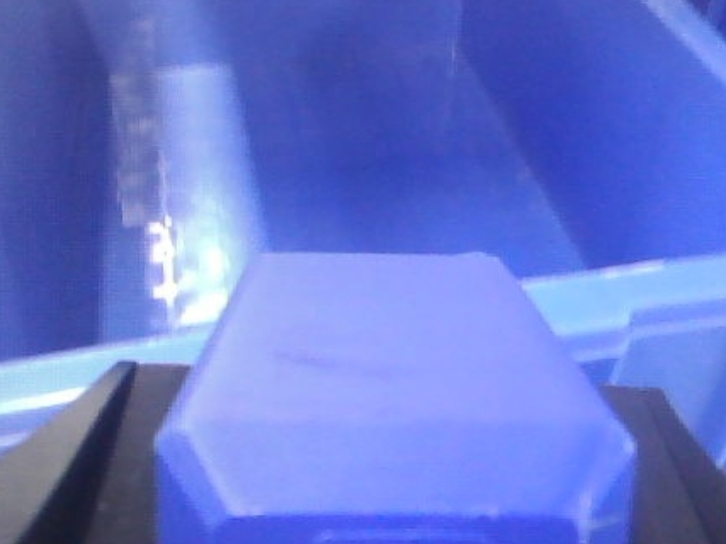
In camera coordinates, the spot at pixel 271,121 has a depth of 630 millimeters.
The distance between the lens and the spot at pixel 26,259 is 413 millimeters.
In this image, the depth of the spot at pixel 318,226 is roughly 544 millimeters.
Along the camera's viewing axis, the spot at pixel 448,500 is 68 millimeters out.
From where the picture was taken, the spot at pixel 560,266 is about 509 millimeters away.
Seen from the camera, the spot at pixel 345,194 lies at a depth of 567 millimeters.
